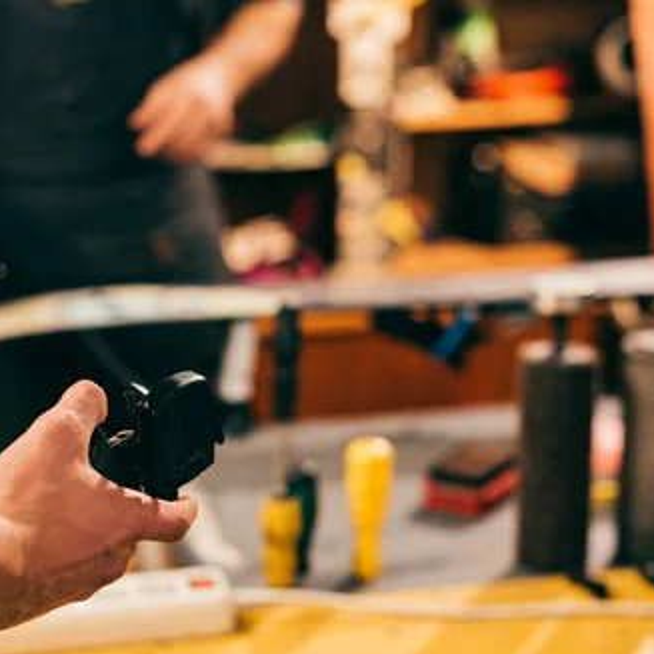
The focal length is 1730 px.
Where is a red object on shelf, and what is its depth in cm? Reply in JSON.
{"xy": [523, 85], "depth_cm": 260.4}
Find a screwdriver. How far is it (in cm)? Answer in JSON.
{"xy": [369, 501], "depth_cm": 126.8}
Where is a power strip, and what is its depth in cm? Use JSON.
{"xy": [127, 615], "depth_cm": 116.4}
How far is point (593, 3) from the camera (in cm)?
277.5
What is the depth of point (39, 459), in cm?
82.8
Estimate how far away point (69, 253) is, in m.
1.511
